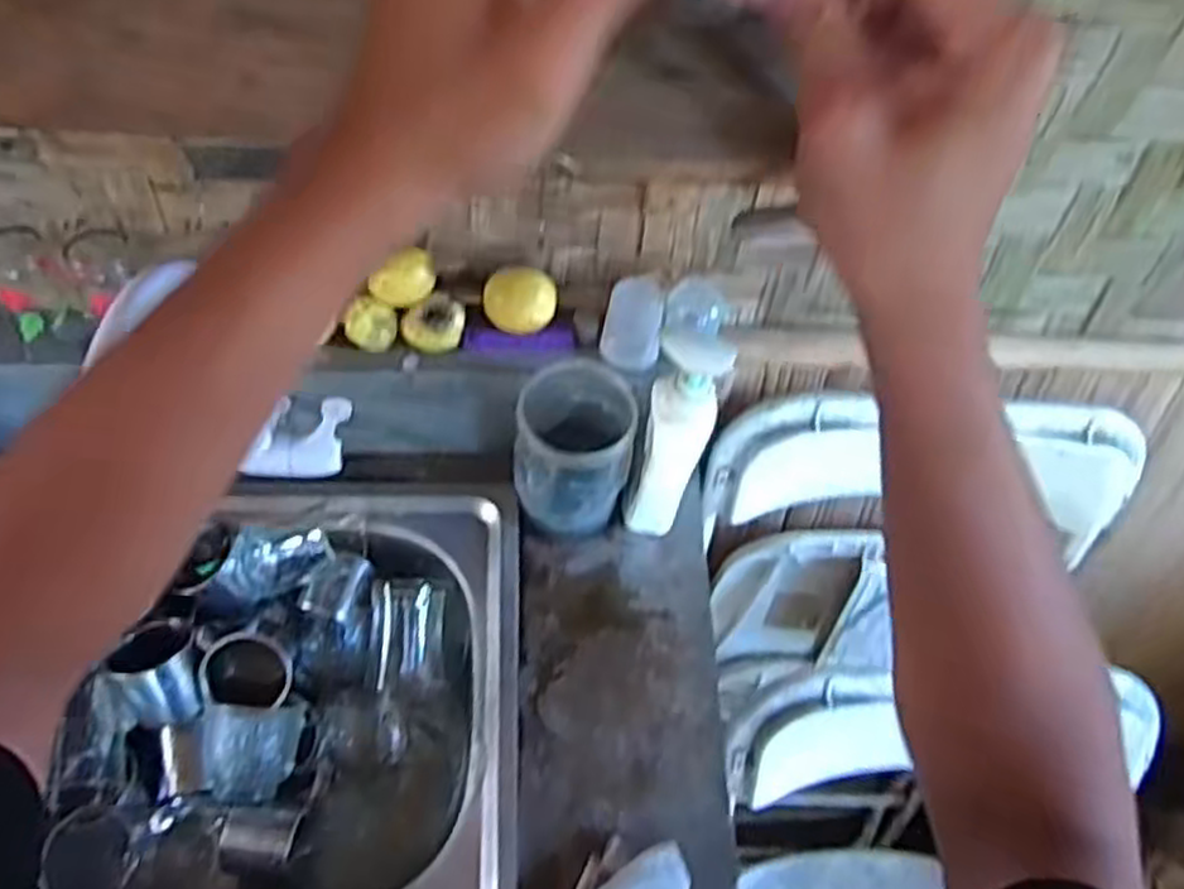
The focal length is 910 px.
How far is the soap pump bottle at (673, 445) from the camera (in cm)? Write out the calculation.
Endpoints: (701, 332), (654, 536)
True span ≈ 17.4 cm
Span in pixels = √((701 - 654)² + (536 - 332)²) = 209 px
Distance from the camera = focal length · true span / span in pixels = 910 · 17.4 / 209 = 75.8 cm
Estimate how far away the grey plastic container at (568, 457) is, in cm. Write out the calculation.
Endpoints: (575, 357), (575, 536)
True span ≈ 15.9 cm
Span in pixels = 536 - 357 = 179 px
Distance from the camera = focal length · true span / span in pixels = 910 · 15.9 / 179 = 80.8 cm
